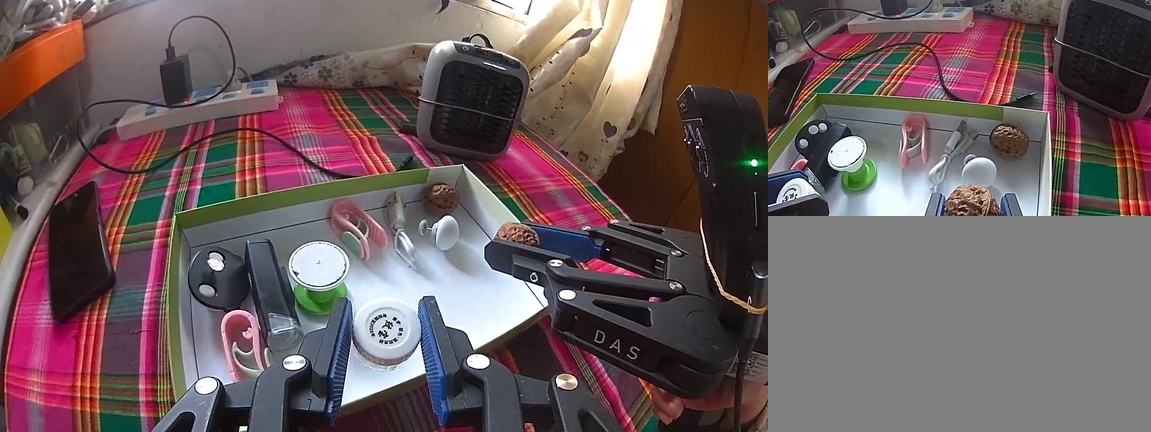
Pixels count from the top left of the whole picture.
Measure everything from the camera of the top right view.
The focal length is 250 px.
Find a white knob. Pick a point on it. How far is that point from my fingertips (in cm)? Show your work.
Where the fingertips would meet: pixel (972, 207), depth ~ 12.9 cm
White knob: pixel (980, 170), depth ~ 17.5 cm
Ahead = object depth - fingertip depth = 17.5 - 12.9 = 4.6 cm
Right of the fingertips ~ 0.6 cm
Down from the fingertips ~ -1.4 cm
Straight-line distance = sqrt(ahead**2 + right**2 + down**2) = sqrt(4.6**2 + 0.6**2 + (-1.4)**2) = 4.8 cm
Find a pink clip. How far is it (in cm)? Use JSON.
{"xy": [911, 143], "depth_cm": 20.7}
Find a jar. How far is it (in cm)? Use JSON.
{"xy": [792, 192], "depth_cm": 11.2}
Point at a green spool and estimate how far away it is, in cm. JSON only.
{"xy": [852, 164], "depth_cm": 16.8}
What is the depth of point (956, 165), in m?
0.203
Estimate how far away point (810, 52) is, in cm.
41.2
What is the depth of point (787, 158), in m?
0.199
